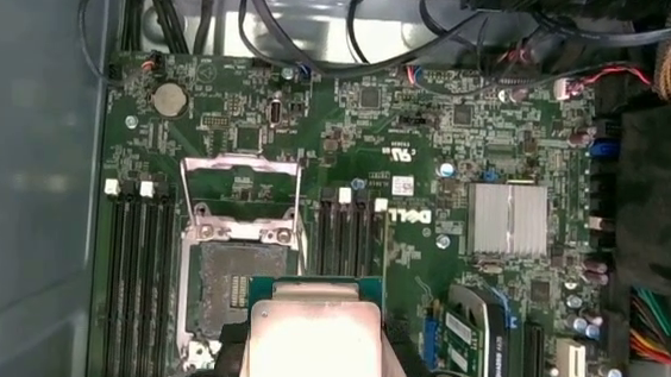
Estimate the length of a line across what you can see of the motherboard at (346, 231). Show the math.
Actual size ≈ 30.1 cm
Edges: (97, 219), (588, 243)
Size in pixels = √((588 − 97)² + (243 − 219)²) = 492 px
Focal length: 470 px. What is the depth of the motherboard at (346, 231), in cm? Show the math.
Depth = focal length × actual size ÷ size in pixels = 470 × 30.1 ÷ 492 = 28.8 cm
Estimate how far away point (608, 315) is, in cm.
27.6
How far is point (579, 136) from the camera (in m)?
0.29
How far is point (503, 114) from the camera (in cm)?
29.3
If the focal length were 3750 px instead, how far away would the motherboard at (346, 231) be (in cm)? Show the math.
Depth = focal length × actual size ÷ size in pixels = 3750 × 30.1 ÷ 492 = 229.4 cm
